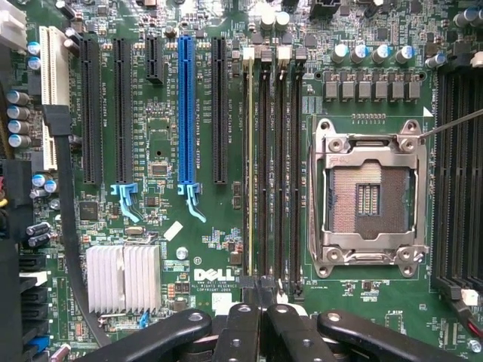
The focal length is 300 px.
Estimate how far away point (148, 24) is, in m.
0.19
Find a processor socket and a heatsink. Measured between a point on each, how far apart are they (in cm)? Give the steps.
Processor socket: at (367, 177), depth ≈ 18.9 cm
Heatsink: at (123, 273), depth ≈ 18.8 cm
Offset in the image plane ≈ 16.8 cm
Depth offset = 18.9 - 18.8 = 0.1 cm
Straight-line distance = √(offset in the image plane² + depth offset²) = √(16.8² + 0.1²) = 16.8 cm
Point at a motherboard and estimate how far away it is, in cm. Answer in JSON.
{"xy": [247, 146], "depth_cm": 19.0}
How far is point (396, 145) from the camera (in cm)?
18.9
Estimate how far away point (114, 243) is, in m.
0.20
